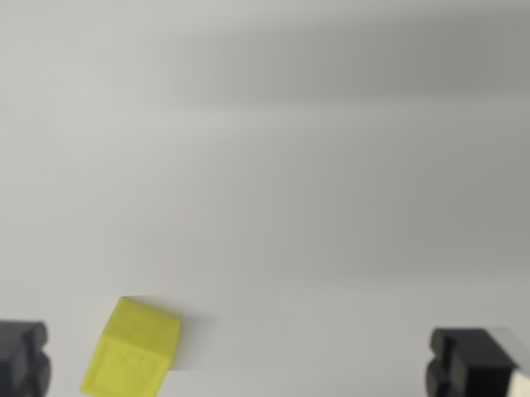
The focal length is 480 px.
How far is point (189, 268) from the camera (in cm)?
39.0
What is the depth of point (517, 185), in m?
0.37
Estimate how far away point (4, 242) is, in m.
0.38
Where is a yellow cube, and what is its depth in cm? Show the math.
Location: (134, 353)
Edges: (99, 342), (167, 369)
Size in the image = √((167 − 99)² + (369 − 342)²) = 73 px
True size ≈ 5.4 cm
Depth = focal length × true size / size in the image = 480 × 5.4 / 73 = 35.5 cm
